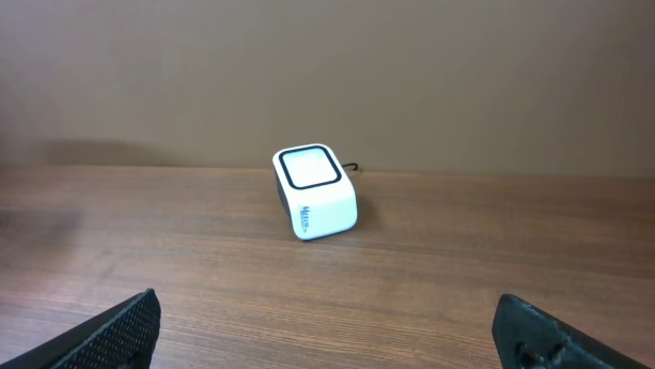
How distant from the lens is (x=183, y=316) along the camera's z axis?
0.349 metres

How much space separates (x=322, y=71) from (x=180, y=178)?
1.132ft

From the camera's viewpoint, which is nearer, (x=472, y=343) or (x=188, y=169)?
(x=472, y=343)

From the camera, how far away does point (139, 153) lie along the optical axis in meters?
0.742

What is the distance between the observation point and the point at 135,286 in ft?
1.297

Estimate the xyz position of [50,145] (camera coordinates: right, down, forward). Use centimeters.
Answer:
(-63.7, -8.9, 78.7)

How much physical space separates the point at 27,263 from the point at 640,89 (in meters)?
0.875

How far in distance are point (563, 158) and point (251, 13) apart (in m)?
0.559

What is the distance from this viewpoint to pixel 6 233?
1.728 feet

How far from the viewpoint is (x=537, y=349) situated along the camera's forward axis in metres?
0.076

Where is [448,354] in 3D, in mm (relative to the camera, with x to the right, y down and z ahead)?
(102, 143, 291)

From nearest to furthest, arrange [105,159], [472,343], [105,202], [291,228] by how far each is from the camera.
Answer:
[472,343], [291,228], [105,202], [105,159]

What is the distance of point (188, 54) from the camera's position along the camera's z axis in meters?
0.616

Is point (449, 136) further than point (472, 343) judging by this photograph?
Yes

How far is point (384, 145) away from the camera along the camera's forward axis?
61.4cm

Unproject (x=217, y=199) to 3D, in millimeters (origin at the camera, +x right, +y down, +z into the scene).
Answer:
(-184, 25, 579)

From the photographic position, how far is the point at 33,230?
0.528m

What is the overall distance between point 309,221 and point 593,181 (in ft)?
1.503

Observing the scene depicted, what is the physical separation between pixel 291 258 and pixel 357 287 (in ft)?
0.310

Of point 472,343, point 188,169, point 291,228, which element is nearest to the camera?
point 472,343

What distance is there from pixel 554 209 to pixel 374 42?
1.177 feet

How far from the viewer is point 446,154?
0.596 m

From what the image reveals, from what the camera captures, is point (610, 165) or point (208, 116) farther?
point (208, 116)
